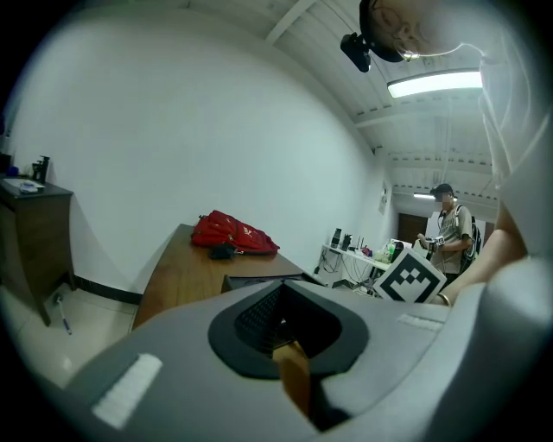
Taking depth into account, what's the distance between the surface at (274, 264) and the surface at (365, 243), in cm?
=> 215.5 centimeters
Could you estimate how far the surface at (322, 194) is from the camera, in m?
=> 1.431 meters
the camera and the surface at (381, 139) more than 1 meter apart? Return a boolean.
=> true
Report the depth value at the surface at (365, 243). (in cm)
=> 206.6 centimeters
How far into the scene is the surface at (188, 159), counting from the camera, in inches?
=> 27.5 inches
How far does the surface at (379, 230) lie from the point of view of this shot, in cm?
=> 237.1 centimeters
